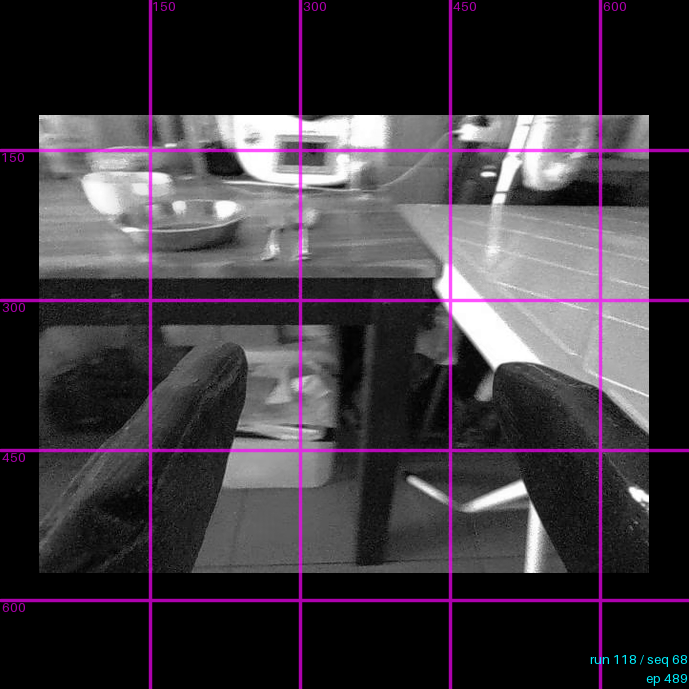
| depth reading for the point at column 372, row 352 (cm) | 52.8 |
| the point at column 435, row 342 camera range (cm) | 81.9 |
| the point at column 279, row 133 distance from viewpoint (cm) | 77.1 |
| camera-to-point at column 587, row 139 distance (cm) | 66.8 |
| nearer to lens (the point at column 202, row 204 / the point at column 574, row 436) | point at column 574, row 436 |
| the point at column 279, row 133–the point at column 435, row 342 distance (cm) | 53.0 |
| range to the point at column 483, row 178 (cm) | 79.1 |
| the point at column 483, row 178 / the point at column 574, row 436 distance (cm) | 83.8 |
